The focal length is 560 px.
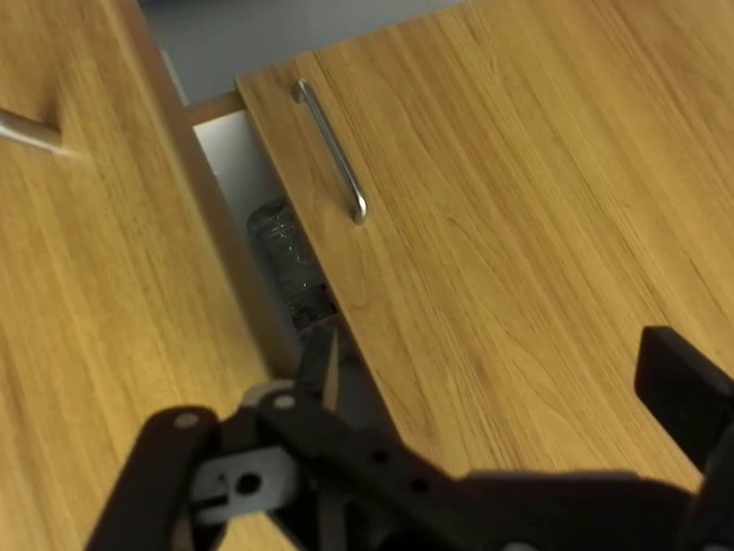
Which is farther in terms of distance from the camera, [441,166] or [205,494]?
[441,166]

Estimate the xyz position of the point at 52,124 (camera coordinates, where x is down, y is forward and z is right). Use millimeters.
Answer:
(-53, 197, -109)

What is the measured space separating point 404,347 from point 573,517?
278 millimetres

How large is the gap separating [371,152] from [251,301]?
24.7 centimetres

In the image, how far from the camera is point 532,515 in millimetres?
87

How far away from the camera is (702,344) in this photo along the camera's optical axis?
385 mm

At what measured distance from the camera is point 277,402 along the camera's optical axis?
0.115 m

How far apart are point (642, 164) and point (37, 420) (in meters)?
0.414

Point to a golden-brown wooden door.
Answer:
(64, 291)

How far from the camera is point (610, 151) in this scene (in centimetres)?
42.0

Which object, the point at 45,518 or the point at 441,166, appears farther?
the point at 441,166

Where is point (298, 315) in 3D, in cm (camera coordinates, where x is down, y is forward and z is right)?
(4.2, 58.7, -7.1)

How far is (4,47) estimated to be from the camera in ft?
0.679

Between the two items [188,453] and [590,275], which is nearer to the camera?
[188,453]

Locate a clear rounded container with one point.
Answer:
(284,242)

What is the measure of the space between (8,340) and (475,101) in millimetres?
340

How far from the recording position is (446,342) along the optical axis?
1.207 ft

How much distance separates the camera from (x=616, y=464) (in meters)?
0.356

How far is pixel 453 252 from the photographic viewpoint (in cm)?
38.5
